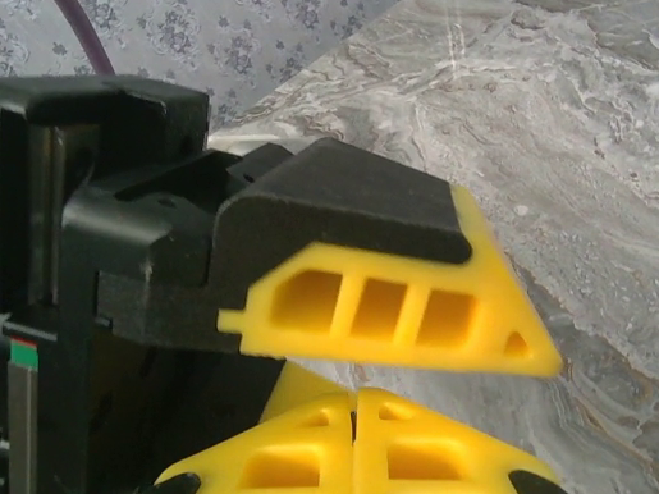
In camera coordinates, the surface at (218, 309) has a depth of 73 millimeters.
In camera coordinates, the surface at (95, 470) has a depth of 86 millimeters.
In camera coordinates, the surface at (140, 303) has a depth of 71 millimeters.
In camera coordinates, the surface at (154, 280) has a depth of 70 millimeters.
In camera coordinates, the surface at (494, 193) has a depth of 394 millimeters.
In camera coordinates, the surface at (233, 346) has a depth of 76 millimeters.
The real-world distance between the surface at (233, 346) and the surface at (140, 303) is approximately 15 millimeters.
The surface at (233, 260) has a depth from the camera of 71 millimeters.
